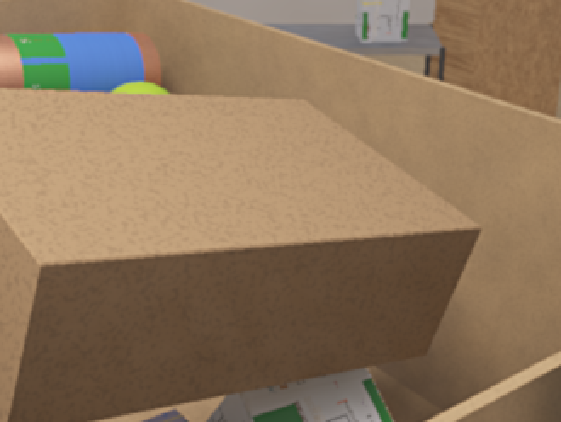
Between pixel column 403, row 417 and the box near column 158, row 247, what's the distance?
34.1 cm
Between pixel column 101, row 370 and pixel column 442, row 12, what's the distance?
236.3 cm
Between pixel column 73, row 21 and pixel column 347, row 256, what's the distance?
49.6 cm
